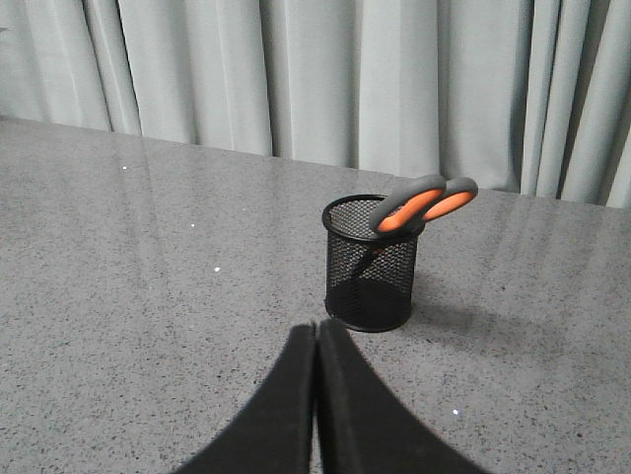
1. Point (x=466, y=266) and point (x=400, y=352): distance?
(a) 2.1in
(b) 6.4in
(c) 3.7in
(b) 6.4in
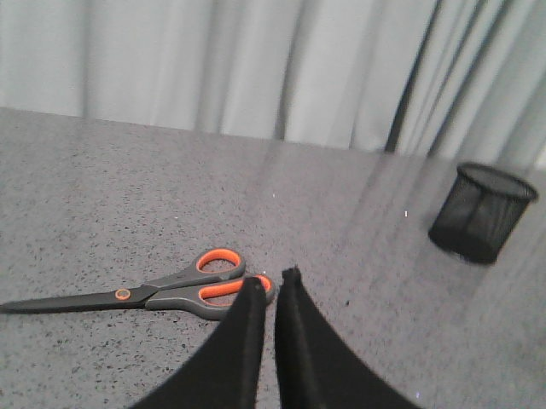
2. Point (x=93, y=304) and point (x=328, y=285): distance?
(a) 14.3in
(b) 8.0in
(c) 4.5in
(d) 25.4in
(b) 8.0in
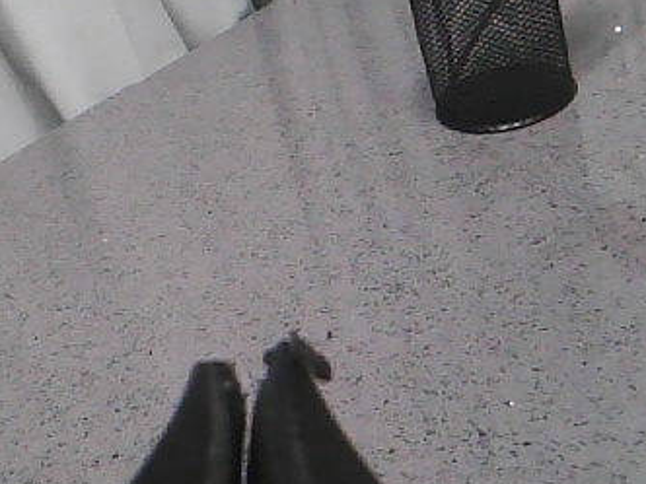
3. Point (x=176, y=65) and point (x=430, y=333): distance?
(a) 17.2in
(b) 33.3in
(a) 17.2in
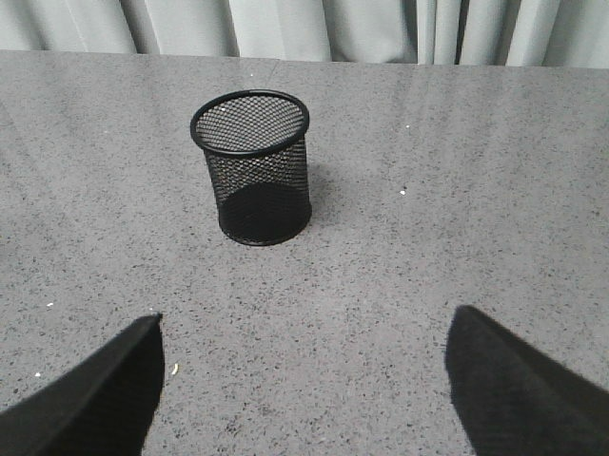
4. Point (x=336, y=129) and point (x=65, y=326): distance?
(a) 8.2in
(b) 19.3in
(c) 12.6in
(c) 12.6in
